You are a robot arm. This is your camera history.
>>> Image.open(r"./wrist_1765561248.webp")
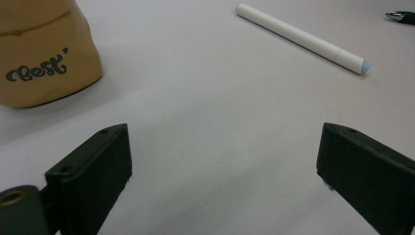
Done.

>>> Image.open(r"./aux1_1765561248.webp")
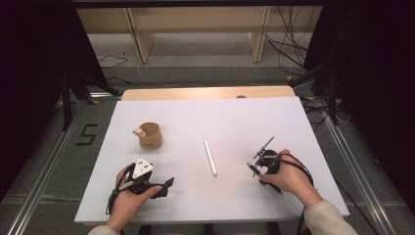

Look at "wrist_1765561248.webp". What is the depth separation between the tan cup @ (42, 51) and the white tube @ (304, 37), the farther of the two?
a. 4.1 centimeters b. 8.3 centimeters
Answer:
b
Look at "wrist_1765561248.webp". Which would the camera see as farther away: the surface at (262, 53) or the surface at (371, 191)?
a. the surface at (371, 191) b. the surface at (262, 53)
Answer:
b
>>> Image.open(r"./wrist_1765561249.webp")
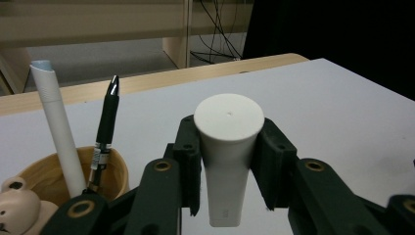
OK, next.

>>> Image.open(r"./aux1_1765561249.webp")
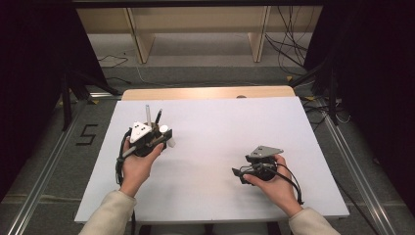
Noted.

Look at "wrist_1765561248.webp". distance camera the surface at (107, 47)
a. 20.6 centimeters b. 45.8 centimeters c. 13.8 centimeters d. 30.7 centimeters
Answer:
a
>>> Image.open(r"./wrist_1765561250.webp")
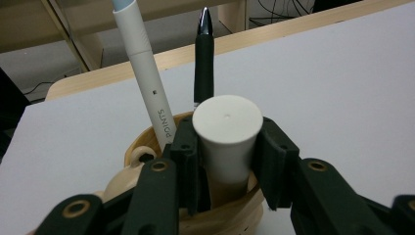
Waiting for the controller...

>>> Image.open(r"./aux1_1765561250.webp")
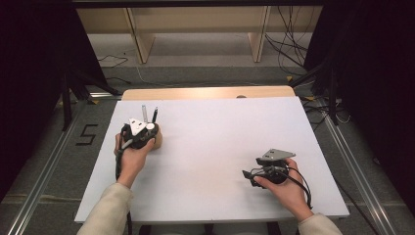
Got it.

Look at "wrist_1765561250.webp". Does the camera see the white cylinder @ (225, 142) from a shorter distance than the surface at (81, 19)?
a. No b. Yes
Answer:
b
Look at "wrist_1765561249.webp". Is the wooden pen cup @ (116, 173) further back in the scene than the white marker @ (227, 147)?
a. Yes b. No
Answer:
a
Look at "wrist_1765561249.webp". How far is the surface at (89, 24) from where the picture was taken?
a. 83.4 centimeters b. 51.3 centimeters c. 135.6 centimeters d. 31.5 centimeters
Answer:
c
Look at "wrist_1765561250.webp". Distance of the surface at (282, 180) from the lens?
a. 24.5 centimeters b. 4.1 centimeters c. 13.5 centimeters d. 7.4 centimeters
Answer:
d
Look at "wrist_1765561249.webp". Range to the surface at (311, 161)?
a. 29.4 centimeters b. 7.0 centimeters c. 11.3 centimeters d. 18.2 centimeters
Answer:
b
